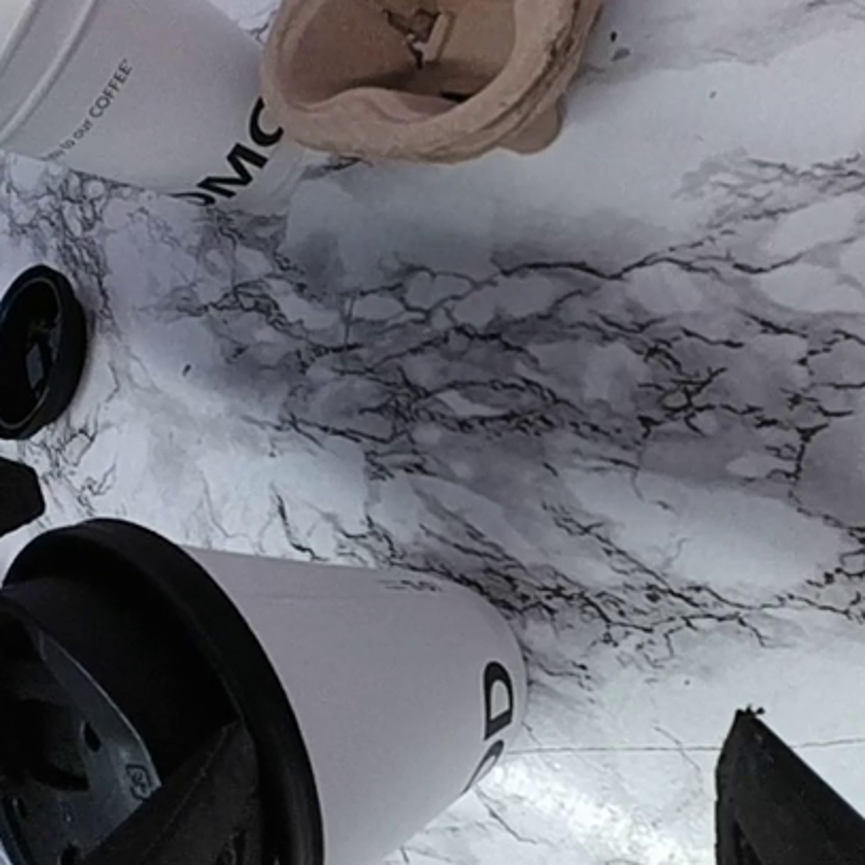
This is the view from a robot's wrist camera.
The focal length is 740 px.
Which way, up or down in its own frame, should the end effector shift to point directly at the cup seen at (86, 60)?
Up.
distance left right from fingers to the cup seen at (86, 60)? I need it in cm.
Left: 11.3cm.
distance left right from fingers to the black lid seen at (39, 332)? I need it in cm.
Left: 23.8cm.
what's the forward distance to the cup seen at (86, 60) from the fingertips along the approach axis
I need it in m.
0.136m.
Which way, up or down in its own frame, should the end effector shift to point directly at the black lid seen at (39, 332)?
Down.
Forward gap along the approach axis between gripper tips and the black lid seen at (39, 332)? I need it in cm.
26.5cm.
